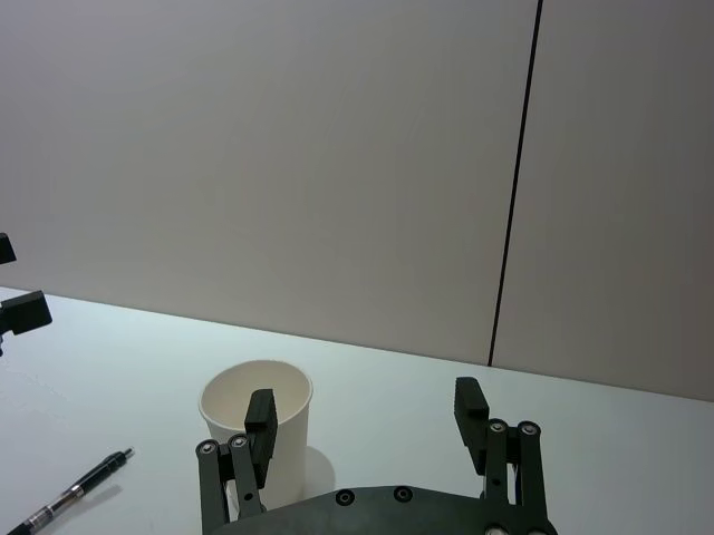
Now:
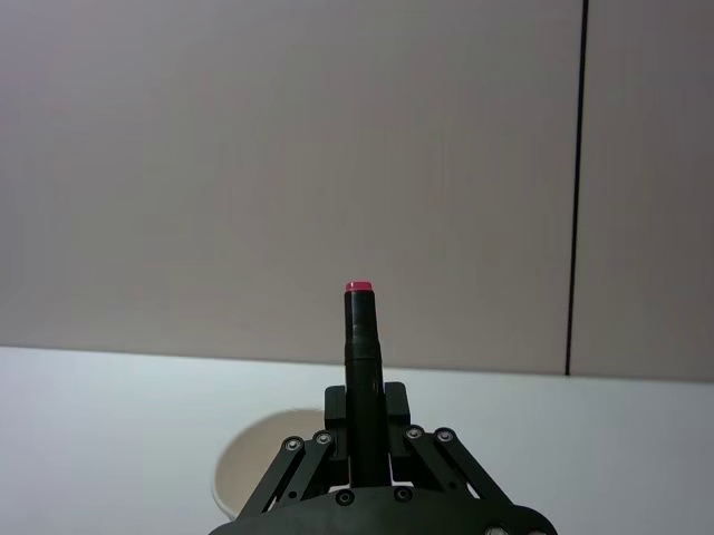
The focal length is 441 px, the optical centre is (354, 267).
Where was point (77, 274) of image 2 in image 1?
[101, 249]
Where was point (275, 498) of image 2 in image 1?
on the gripper
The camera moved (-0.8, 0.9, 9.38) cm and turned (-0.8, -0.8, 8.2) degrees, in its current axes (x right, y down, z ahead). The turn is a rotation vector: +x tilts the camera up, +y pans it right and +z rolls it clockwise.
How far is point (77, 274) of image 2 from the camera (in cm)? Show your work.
Same point in image 1: (101, 249)
Lens distortion: small
Without the rotation = (101, 249) rotated by (0.8, 0.8, -8.2) degrees = (109, 279)
Shift in x = 109 - 77 = 32 px
Pixels from centre = 109 - 354 = -245 px
Depth = (focal length × move right - pixels from centre × move ahead) / shift = (441 × (-0.8) - (-245) × 9.38) / 32 = (-352.8 - (-2298.1)) / 32 = 1945.3 / 32 = 60.8 cm
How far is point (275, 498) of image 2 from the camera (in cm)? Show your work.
Same point in image 1: it moves with the camera, so can't triangulate
Depth ≈ 12.4 cm
